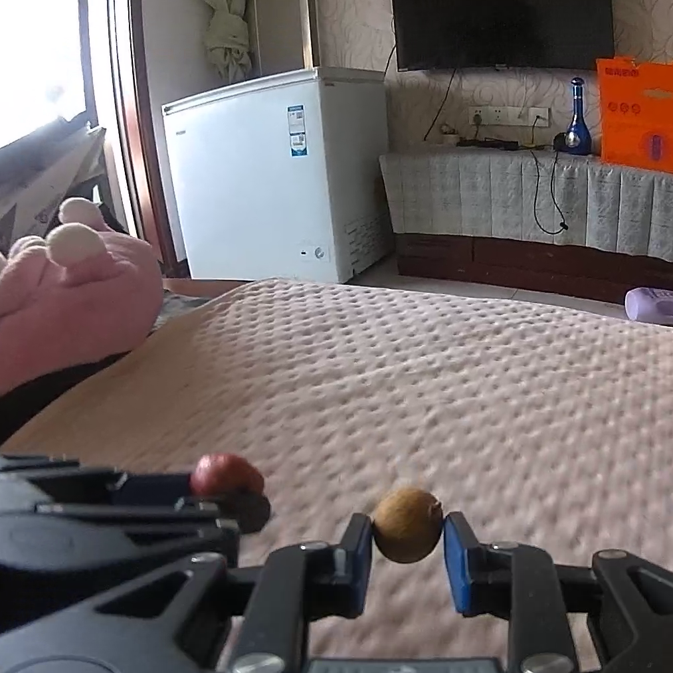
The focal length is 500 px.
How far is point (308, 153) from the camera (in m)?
1.59
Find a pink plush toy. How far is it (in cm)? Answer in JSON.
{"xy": [77, 296], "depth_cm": 39.5}
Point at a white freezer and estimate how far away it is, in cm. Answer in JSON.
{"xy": [276, 173], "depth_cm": 167.8}
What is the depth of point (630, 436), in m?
0.32
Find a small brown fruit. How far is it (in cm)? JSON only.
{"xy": [409, 518], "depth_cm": 14.2}
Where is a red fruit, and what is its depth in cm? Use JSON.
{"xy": [217, 473], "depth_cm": 21.0}
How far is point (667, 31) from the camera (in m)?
1.31
